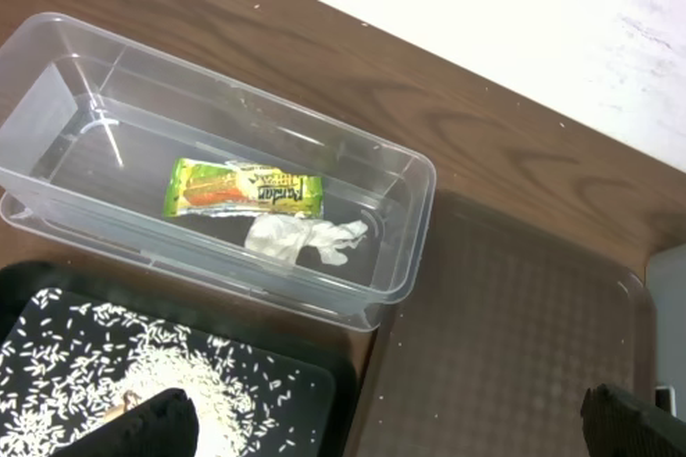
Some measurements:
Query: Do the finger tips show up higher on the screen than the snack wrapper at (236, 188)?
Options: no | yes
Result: no
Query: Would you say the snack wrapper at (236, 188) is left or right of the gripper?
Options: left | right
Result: left
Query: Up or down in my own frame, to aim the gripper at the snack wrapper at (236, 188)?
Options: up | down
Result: down
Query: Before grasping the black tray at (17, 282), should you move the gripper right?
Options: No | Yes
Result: No
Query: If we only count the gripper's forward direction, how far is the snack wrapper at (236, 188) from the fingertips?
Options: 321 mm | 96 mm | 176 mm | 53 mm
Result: 321 mm
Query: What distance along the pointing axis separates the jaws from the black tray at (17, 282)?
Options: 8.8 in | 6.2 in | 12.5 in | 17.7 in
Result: 8.8 in
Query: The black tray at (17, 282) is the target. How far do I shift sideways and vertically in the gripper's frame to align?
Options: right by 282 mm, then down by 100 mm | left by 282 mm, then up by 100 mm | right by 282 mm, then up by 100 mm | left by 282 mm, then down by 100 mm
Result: left by 282 mm, then down by 100 mm
